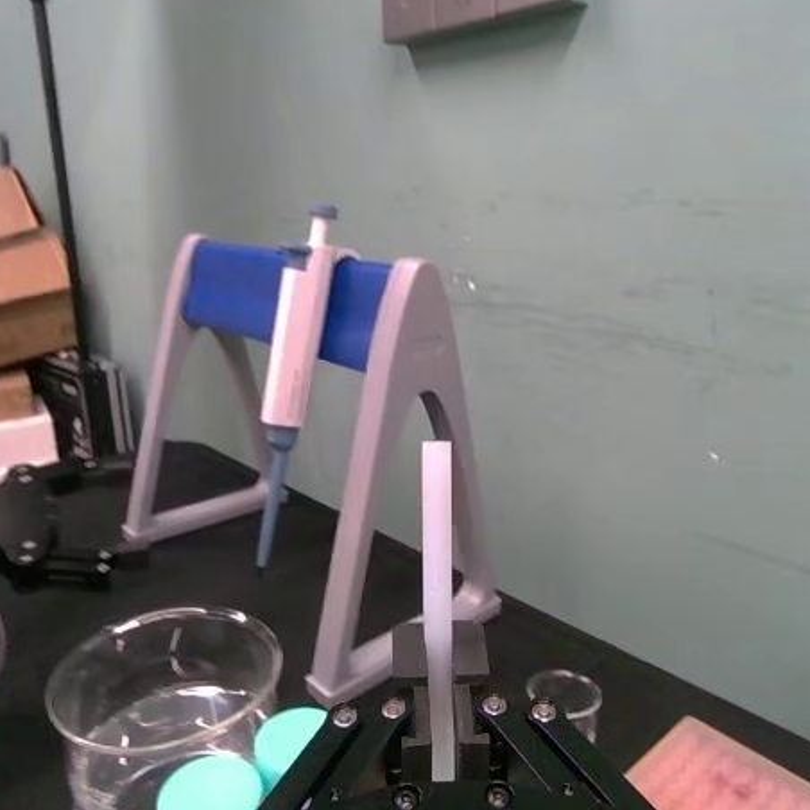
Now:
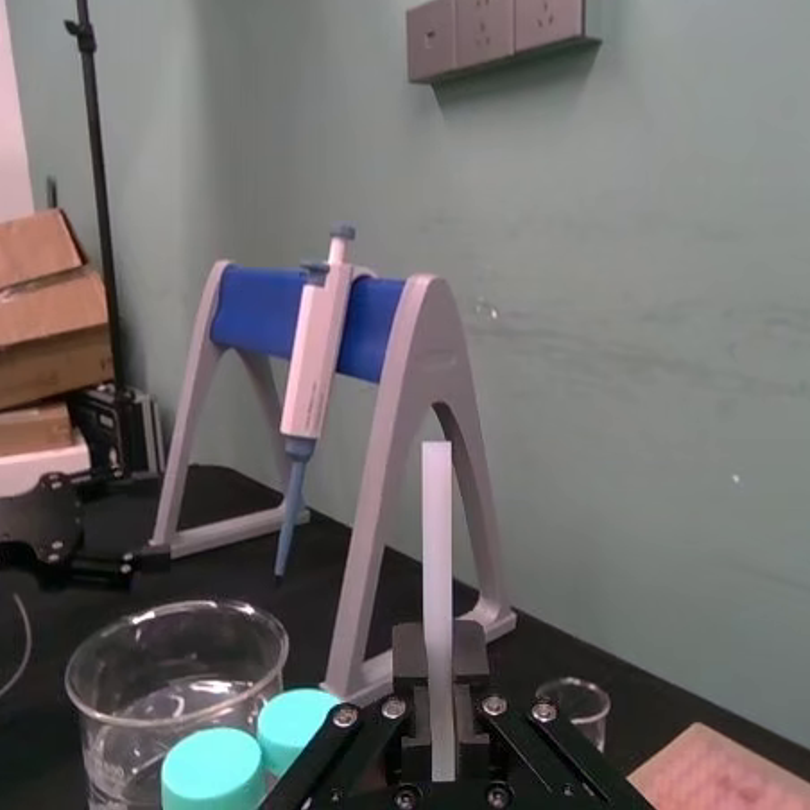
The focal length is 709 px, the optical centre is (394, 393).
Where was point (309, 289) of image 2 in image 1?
[289, 273]
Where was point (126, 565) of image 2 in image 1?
[103, 564]
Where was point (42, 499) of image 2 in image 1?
[11, 495]
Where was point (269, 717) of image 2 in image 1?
[266, 739]
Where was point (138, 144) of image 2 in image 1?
[96, 100]
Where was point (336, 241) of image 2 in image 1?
[316, 220]
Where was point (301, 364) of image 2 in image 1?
[283, 352]
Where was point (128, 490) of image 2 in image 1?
[102, 481]
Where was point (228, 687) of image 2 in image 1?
[219, 693]
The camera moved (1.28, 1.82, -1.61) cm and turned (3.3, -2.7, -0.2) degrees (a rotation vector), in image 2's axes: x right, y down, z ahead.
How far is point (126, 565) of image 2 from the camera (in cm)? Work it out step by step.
In image 1: (103, 564)
Lens distortion: small
Without the rotation = (103, 564) rotated by (-3.3, 2.7, 0.2) degrees = (137, 603)
Shift in y = 603 − 565 = 38 px
Pixels from centre = 603 − 393 = 210 px
Depth = (focal length × move down − pixels from centre × move ahead) / shift = (709 × 1.82 − 210 × (-1.61)) / 38 = (1290.38 − (-338.1)) / 38 = 1628.48 / 38 = 42.9 cm
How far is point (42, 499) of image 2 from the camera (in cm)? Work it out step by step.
In image 1: (11, 495)
Lens distortion: small
Without the rotation = (11, 495) rotated by (-3.3, 2.7, 0.2) degrees = (49, 533)
Shift in y = 533 − 499 = 34 px
Pixels from centre = 533 − 393 = 140 px
Depth = (focal length × move down − pixels from centre × move ahead) / shift = (709 × 1.82 − 140 × (-1.61)) / 34 = (1290.38 − (-225.4)) / 34 = 1515.78 / 34 = 44.6 cm
